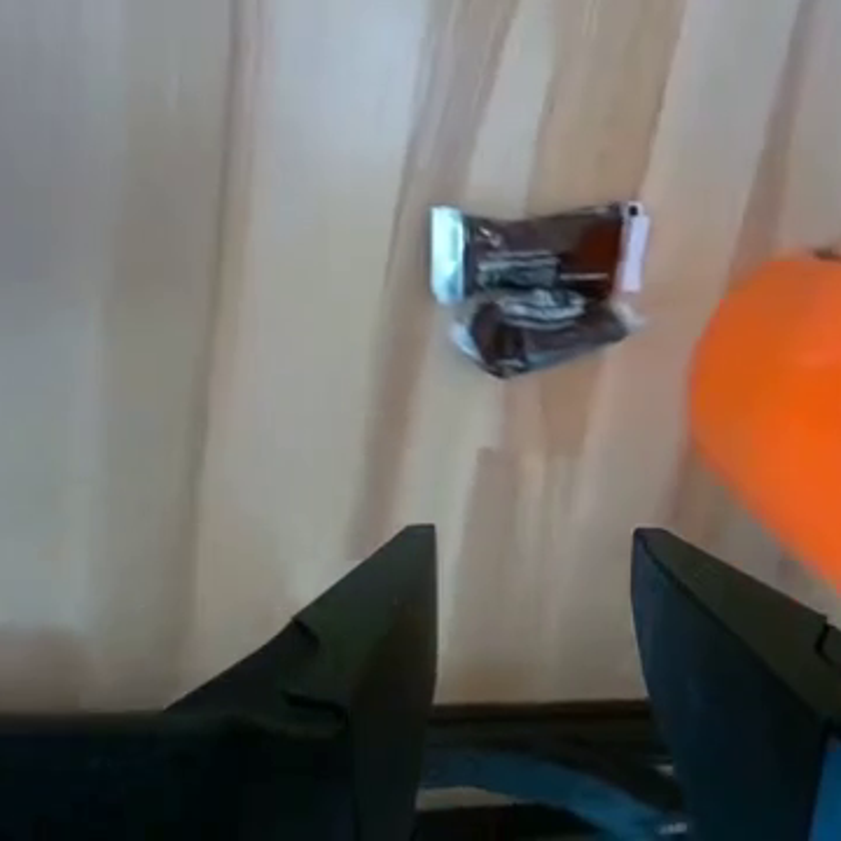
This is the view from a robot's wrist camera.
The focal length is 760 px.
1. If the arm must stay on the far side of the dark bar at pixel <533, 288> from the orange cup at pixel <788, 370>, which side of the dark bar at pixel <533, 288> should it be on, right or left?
left
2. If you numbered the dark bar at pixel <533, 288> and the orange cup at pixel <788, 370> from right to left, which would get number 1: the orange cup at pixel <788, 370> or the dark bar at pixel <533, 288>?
the orange cup
